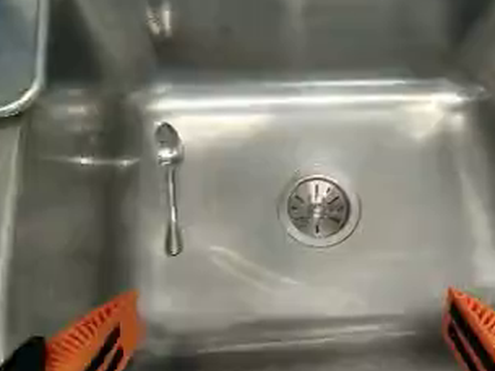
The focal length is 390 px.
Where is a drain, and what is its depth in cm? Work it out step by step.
Position in the image: (317, 209)
Edges: (284, 194), (354, 229)
Size in the image = sqrt((354 - 284)^2 + (229 - 194)^2) = 78 px
Actual size: about 10.4 cm
Depth = focal length * actual size / size in the image = 390 * 10.4 / 78 = 52.0 cm
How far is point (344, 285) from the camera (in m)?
0.491
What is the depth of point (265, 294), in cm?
47.9
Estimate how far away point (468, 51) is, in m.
0.523
